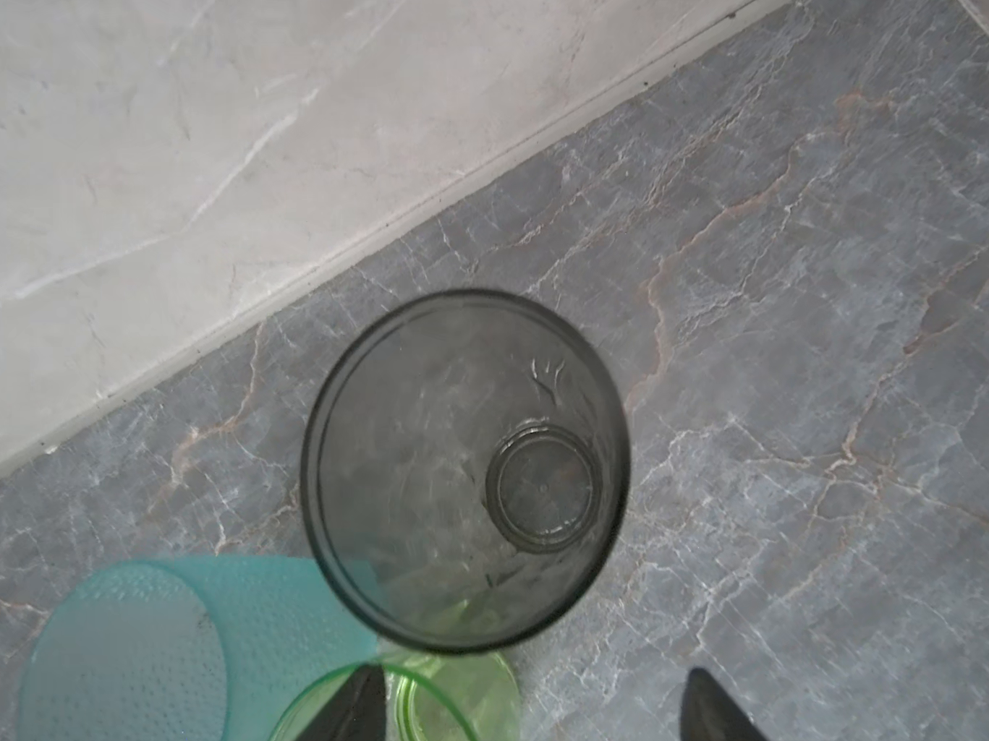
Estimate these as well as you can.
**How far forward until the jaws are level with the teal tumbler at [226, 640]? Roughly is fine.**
4 centimeters.

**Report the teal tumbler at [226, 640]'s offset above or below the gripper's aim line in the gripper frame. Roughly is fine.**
Down by 4 centimeters.

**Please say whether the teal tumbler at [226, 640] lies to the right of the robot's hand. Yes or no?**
no

